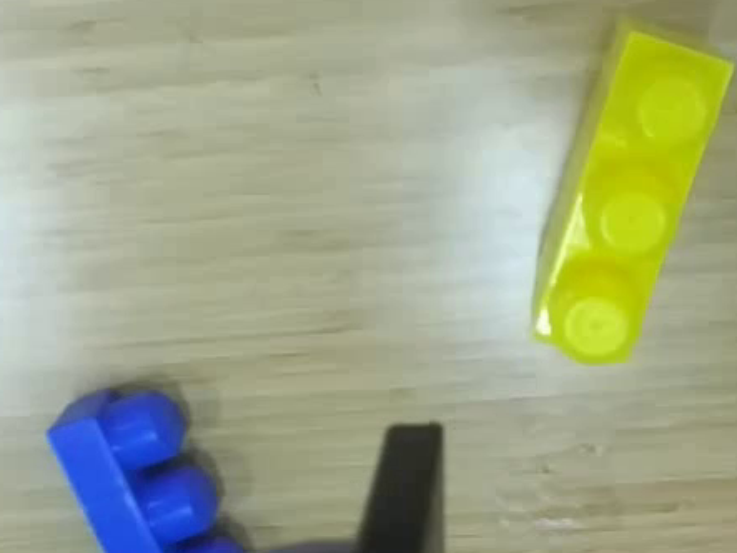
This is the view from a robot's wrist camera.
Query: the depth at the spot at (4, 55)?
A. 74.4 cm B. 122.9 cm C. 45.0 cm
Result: C
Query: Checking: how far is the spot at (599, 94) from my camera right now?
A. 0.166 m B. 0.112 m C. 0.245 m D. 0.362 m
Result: D
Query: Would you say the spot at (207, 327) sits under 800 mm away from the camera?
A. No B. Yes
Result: B
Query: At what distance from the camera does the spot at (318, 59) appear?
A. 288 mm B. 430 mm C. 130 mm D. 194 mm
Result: B
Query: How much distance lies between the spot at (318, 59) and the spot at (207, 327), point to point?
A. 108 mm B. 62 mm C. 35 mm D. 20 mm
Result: A
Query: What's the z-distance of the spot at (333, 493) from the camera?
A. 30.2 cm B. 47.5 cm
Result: B
